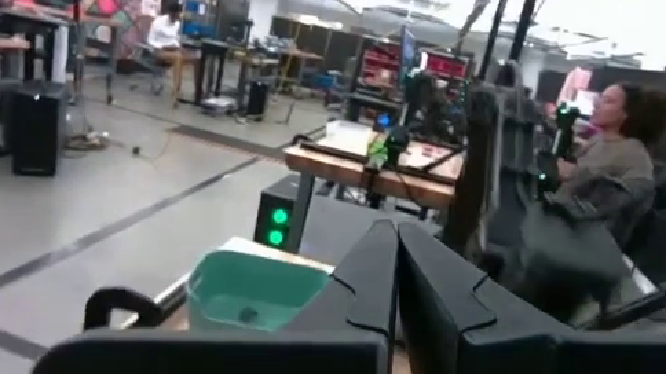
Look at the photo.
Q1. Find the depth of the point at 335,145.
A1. 1968 mm

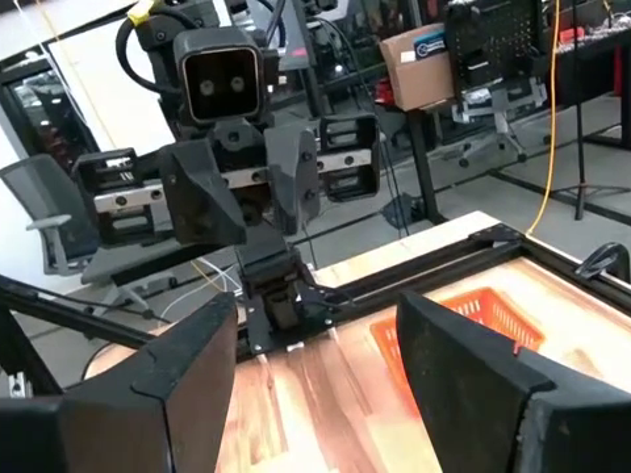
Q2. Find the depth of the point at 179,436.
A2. 62 mm

